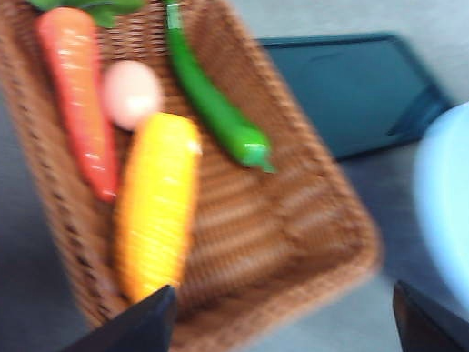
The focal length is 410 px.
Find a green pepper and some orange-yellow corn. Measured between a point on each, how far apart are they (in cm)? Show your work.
Green pepper: pixel (244, 140), depth ≈ 32.6 cm
Orange-yellow corn: pixel (156, 201), depth ≈ 26.5 cm
Gap in the image plane ≈ 6.9 cm
Depth gap = 32.6 − 26.5 = 6.1 cm
Straight-line distance = √(gap in the image plane² + depth gap²) = √(6.9² + 6.1²) = 9.2 cm
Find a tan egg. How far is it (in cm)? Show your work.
Position in the image: (132, 95)
Edge pixels: (105, 108), (155, 74)
Size in the image = √((155 − 105)² + (108 − 74)²) = 60 px
Real size ≈ 4.7 cm
Depth = focal length × real size ÷ size in the image = 410 × 4.7 ÷ 60 = 32.1 cm
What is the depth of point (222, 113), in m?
0.340
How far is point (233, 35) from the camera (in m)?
0.368
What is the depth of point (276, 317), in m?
0.249
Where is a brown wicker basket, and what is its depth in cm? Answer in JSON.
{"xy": [285, 239], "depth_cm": 33.9}
